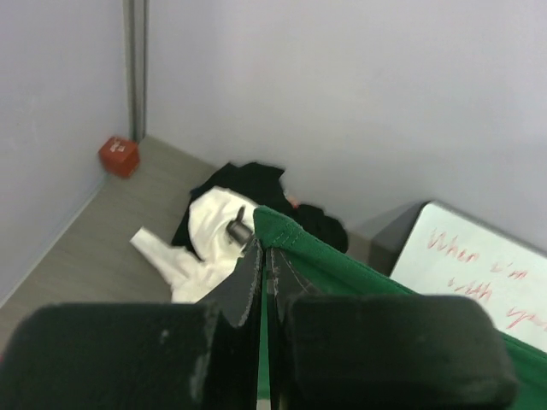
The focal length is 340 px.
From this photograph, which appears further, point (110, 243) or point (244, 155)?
point (244, 155)

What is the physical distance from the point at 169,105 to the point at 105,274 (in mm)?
354

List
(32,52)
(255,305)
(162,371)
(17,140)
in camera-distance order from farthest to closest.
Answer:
1. (17,140)
2. (32,52)
3. (255,305)
4. (162,371)

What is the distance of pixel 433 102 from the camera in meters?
0.517

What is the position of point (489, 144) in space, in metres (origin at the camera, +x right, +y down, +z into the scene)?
(0.350, -0.101, 0.541)

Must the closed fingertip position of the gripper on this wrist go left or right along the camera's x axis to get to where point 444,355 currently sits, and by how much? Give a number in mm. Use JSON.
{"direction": "right", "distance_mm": 19}

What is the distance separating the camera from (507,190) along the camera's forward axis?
0.597 meters

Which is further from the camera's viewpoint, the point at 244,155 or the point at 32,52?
the point at 244,155

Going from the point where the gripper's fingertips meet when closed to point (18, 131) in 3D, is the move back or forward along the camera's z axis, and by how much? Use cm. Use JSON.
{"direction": "forward", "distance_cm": 27.6}

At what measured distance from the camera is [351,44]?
48.8 centimetres

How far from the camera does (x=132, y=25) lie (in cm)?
54.0

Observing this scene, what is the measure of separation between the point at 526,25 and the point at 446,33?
0.088 metres

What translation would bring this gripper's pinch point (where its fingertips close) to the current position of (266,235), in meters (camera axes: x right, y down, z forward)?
(0.000, -0.005, 0.002)

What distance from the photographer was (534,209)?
60.9cm

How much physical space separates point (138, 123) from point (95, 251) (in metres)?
0.290

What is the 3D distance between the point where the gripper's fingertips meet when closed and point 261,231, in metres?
0.008

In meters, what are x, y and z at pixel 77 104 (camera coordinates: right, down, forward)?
(-0.307, -0.159, 0.517)

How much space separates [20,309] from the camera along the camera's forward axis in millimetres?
527

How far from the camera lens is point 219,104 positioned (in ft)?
2.125

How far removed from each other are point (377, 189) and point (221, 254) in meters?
0.345

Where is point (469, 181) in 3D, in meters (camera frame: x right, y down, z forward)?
(0.357, -0.046, 0.608)

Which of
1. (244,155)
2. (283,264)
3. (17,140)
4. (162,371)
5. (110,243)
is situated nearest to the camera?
(162,371)

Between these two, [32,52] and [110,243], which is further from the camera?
[110,243]

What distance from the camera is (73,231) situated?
2.014ft

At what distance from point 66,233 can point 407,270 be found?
65.4cm

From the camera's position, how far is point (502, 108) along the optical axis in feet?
1.608

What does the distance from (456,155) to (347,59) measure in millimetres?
253
